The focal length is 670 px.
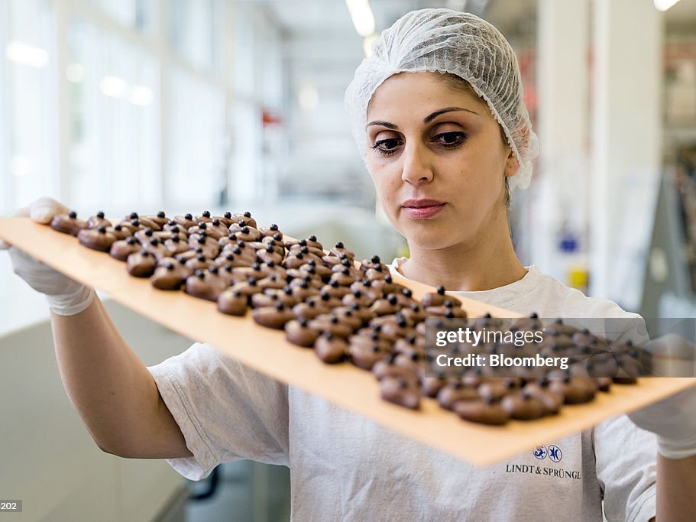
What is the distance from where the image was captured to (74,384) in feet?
3.53

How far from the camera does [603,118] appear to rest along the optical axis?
6206 mm

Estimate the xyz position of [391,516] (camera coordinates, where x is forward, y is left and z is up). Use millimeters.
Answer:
(1234, -80, -471)

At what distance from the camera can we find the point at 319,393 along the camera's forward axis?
703mm

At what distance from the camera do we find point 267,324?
875mm

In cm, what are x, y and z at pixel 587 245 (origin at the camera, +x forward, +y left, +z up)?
(813, -291, 19)

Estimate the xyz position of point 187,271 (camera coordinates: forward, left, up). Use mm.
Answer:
(950, 228, -15)

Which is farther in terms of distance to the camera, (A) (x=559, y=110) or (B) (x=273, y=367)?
(A) (x=559, y=110)

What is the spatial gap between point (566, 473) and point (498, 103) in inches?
29.2

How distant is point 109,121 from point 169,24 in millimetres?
2184

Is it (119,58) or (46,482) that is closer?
(46,482)

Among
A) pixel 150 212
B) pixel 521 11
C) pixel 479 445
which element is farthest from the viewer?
pixel 521 11

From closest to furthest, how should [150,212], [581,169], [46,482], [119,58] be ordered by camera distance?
[46,482]
[150,212]
[119,58]
[581,169]

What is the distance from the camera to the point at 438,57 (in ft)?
4.36

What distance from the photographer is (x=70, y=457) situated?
145 centimetres

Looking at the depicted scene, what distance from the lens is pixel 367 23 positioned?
8.55 m

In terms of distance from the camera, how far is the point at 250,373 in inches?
51.4

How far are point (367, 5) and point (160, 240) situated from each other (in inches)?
297

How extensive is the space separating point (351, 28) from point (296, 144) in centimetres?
264

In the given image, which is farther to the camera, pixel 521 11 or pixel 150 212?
pixel 521 11

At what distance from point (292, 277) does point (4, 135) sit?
3.53m

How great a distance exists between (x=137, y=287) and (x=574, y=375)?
0.58 meters

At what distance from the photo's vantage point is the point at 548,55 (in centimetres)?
821
